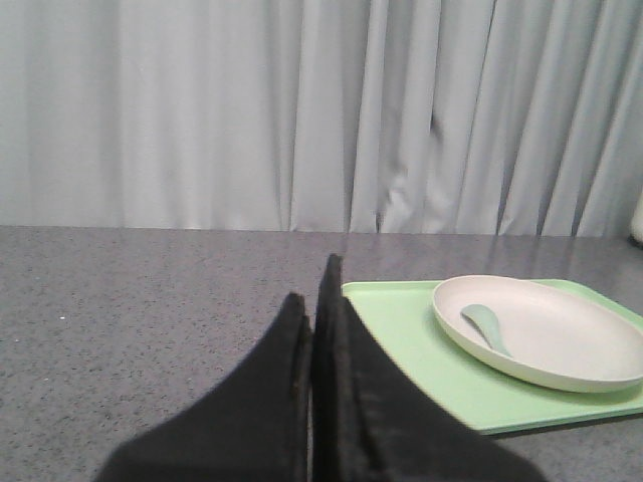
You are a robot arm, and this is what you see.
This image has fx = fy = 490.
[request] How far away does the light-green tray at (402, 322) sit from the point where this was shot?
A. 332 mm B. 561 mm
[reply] B
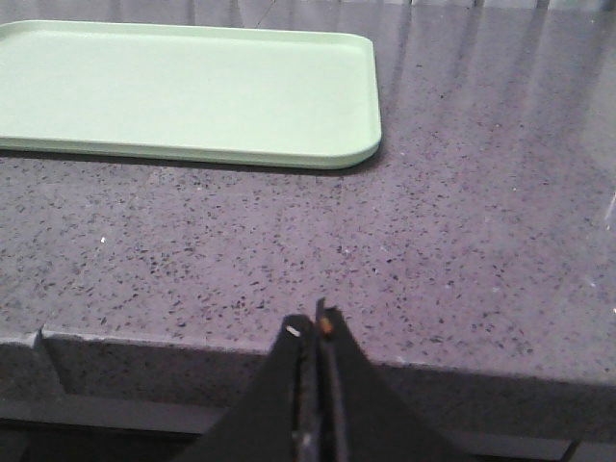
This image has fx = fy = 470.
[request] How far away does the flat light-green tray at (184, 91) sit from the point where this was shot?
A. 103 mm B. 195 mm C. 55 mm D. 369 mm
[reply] D
